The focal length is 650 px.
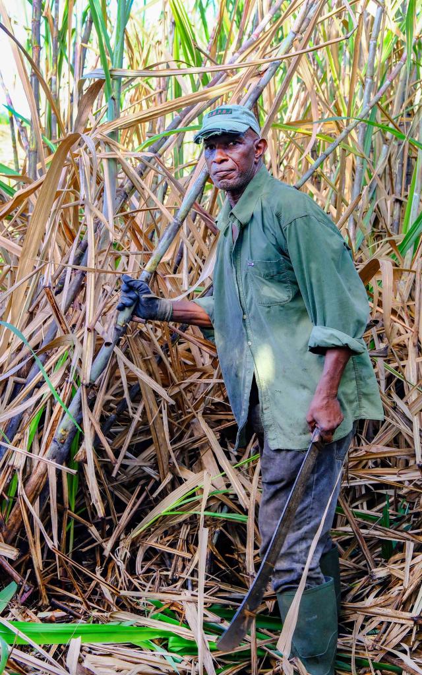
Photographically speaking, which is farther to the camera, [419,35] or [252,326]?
[419,35]

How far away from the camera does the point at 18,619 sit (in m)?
1.63

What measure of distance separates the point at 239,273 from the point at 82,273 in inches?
18.7

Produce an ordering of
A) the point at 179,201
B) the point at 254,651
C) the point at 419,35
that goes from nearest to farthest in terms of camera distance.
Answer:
the point at 254,651, the point at 179,201, the point at 419,35

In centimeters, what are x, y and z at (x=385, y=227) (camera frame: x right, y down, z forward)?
(69, -44, 258)

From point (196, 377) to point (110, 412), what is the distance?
0.30 meters

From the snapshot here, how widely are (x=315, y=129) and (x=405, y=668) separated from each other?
1.56 meters

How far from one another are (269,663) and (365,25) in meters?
2.34

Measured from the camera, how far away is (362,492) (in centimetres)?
212

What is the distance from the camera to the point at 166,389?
210cm

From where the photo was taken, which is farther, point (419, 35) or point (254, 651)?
point (419, 35)

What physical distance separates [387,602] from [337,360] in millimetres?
785

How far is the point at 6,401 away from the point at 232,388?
634mm

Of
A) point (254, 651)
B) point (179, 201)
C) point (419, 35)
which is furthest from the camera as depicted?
point (419, 35)

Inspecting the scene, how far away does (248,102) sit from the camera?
6.07 ft

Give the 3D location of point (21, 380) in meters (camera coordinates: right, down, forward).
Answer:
(-0.53, 0.12, 1.84)

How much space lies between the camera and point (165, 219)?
2.26 m

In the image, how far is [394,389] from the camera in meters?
2.24

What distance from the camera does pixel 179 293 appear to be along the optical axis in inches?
80.6

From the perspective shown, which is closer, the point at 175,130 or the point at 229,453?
the point at 175,130

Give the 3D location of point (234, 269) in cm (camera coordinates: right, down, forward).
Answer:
(6, -17, 169)

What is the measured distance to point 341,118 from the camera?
6.10 ft

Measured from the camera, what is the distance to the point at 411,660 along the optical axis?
160 cm
